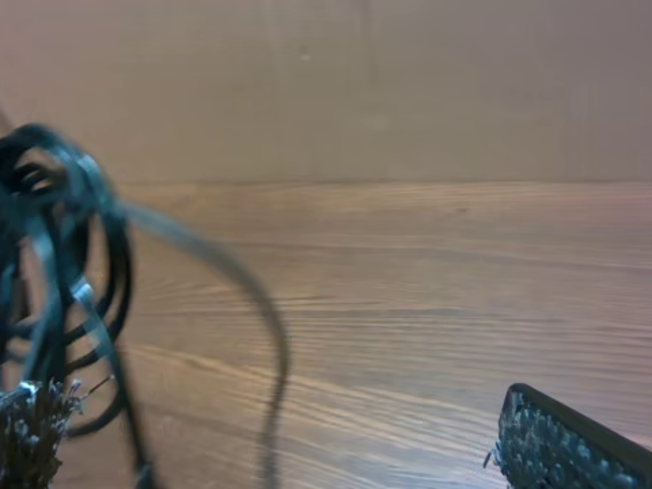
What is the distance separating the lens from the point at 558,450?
79 mm

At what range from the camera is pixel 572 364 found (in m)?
0.461

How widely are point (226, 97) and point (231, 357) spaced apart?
0.432m

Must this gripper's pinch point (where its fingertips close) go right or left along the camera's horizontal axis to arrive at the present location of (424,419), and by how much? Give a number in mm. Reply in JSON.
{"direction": "right", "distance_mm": 104}

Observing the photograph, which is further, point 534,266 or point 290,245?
point 290,245

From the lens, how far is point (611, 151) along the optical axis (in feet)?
2.041

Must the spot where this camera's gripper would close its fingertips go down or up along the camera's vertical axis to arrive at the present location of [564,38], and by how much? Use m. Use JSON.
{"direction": "up", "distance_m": 0.281}

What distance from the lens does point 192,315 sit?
602 mm

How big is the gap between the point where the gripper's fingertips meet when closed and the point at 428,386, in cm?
40.7

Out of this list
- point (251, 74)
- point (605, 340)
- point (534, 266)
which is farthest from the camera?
point (251, 74)

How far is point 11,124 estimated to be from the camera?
916mm

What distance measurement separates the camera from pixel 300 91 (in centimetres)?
68.4

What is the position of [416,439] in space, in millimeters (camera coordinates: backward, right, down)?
(-431, 86, 187)

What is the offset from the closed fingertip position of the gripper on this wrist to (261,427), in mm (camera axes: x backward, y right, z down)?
(-371, -61, 161)

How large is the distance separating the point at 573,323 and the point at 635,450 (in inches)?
18.94

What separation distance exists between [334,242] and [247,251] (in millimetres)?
136

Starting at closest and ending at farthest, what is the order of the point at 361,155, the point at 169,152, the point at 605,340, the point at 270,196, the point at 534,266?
the point at 605,340 → the point at 534,266 → the point at 361,155 → the point at 270,196 → the point at 169,152

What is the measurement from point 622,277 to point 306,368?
1.229ft

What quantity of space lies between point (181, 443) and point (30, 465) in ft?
1.442

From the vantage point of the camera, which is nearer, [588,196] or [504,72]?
[504,72]

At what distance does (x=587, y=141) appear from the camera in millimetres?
622

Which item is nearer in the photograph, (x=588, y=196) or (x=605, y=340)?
(x=605, y=340)

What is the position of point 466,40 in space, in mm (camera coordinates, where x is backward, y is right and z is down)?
(-576, 178, -261)

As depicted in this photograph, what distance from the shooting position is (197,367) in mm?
536

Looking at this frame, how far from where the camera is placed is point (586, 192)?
64.3 cm

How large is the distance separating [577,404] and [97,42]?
851 mm

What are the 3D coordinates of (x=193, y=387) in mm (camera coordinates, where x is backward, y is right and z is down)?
(-515, -159, 172)
